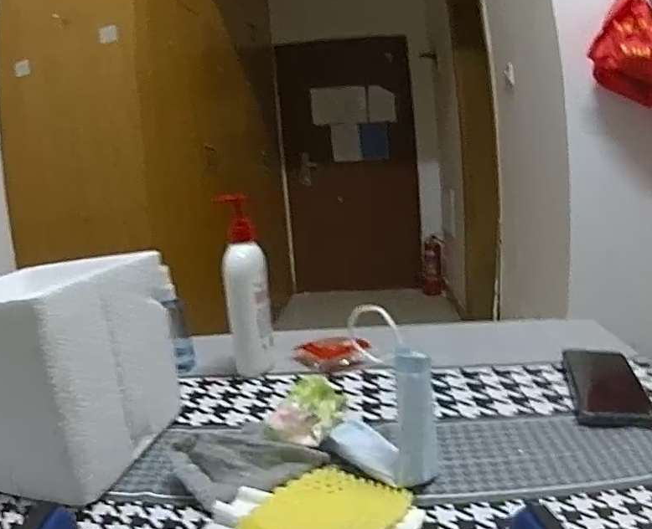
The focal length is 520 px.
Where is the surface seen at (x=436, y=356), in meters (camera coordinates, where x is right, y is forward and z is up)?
(0.128, 0.577, -0.104)

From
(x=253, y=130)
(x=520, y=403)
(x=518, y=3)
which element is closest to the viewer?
(x=520, y=403)

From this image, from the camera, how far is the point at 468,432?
1.316ft

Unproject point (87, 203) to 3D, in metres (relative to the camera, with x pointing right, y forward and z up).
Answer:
(-0.795, 1.603, 0.231)

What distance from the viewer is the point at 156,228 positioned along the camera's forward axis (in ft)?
5.396

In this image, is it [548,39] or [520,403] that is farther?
[548,39]

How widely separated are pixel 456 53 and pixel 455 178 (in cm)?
80.6

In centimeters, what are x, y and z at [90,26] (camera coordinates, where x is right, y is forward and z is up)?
(-76.3, 148.4, 84.8)

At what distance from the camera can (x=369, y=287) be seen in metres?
4.190

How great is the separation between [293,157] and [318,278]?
1.003 meters

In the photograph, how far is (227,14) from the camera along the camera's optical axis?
2.621 m

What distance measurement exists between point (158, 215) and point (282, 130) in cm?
253.6

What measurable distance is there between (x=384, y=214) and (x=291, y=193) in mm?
755

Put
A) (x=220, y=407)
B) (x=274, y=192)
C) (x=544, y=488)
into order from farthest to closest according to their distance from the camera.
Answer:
(x=274, y=192)
(x=220, y=407)
(x=544, y=488)

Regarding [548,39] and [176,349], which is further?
[548,39]

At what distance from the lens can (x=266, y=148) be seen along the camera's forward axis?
11.519 feet

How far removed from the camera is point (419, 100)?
3.890 metres

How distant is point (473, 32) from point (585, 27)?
60.37 inches

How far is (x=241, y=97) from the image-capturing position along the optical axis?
9.426 feet

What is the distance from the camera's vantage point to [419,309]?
3.555m

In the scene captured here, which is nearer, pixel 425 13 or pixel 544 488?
pixel 544 488

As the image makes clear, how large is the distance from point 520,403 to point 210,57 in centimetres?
230.0

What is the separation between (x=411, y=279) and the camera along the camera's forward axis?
4153 millimetres
